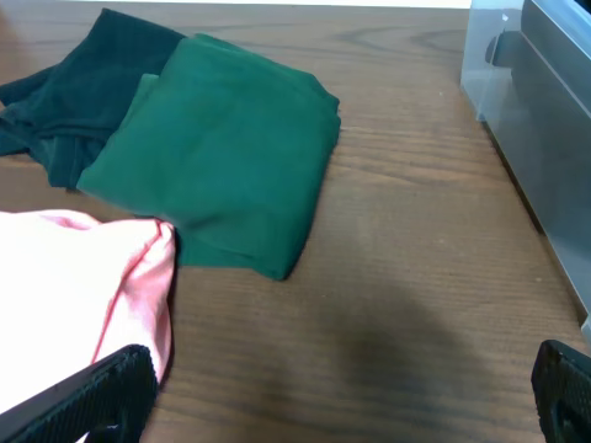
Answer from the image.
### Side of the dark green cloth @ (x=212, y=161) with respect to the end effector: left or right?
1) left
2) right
1) left

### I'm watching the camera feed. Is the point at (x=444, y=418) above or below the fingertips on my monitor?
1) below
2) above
1) below

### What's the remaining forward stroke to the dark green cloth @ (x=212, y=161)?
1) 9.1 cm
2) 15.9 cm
2) 15.9 cm

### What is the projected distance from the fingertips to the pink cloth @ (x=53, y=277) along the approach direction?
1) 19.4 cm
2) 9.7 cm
2) 9.7 cm

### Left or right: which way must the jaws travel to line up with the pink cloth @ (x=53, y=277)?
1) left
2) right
1) left

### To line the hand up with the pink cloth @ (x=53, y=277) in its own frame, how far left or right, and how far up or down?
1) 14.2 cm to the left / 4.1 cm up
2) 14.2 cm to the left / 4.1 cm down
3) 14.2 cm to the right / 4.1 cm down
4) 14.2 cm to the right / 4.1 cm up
2) 14.2 cm to the left / 4.1 cm down

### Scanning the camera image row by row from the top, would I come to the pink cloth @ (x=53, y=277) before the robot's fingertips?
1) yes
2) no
1) yes

